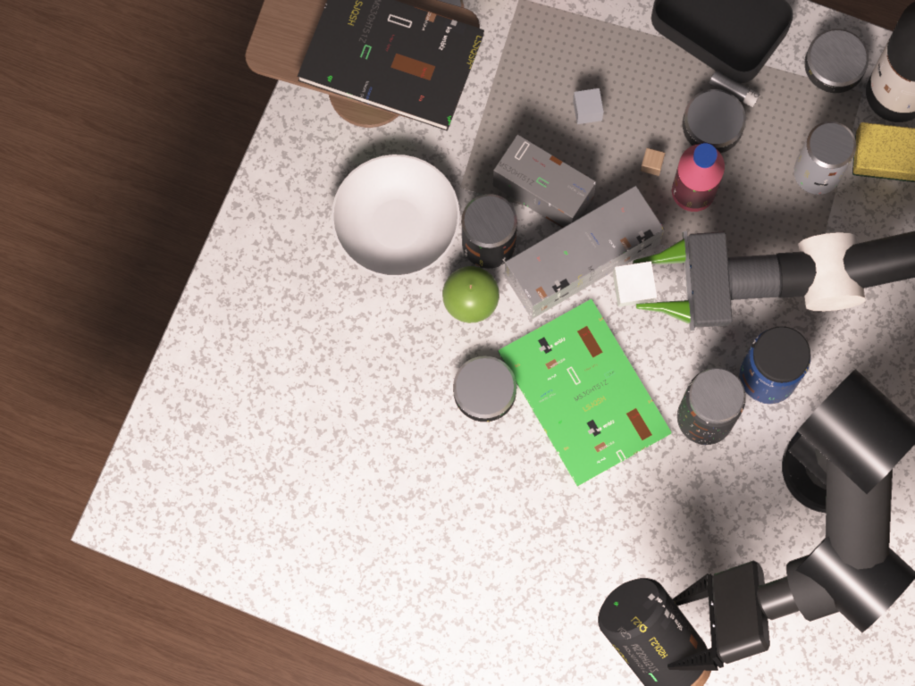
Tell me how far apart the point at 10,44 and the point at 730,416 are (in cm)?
166.0

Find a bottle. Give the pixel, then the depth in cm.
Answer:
(698, 177), 272.7 cm

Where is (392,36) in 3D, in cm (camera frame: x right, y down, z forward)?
(-8.5, -40.0, 269.8)

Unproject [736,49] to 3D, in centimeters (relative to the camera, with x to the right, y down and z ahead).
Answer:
(39.1, -41.1, 289.6)

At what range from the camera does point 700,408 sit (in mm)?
2628

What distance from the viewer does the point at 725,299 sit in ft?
8.790

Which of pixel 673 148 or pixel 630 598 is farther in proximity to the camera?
pixel 673 148

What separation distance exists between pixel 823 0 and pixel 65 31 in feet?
4.409

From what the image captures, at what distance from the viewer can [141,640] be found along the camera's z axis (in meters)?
3.412

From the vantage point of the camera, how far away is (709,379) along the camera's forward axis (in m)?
2.637

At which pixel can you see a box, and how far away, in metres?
(583, 252), 2.757 metres

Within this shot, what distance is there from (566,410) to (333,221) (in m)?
0.405

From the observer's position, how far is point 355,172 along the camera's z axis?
2819 millimetres

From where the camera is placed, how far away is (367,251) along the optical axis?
282.6 centimetres

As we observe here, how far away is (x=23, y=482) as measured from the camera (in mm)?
3476

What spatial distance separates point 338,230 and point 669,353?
479 millimetres

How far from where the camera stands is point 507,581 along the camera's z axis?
107.42 inches

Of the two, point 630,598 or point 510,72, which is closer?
point 630,598
